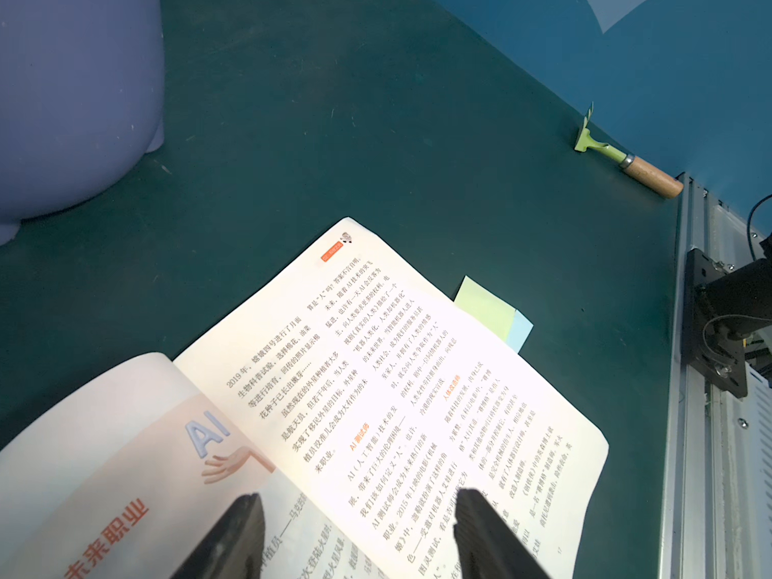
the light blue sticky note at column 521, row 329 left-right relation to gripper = right
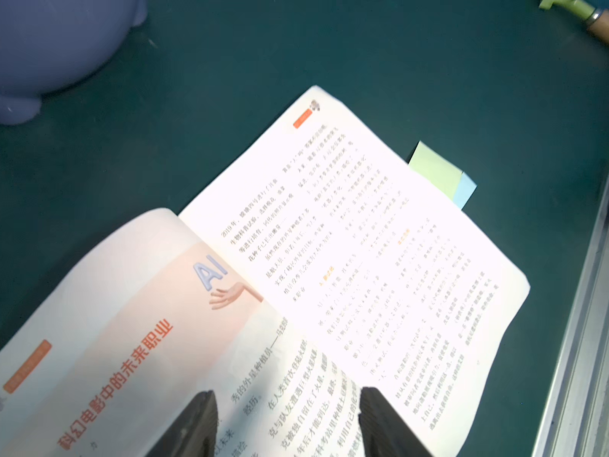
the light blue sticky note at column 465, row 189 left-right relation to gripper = right
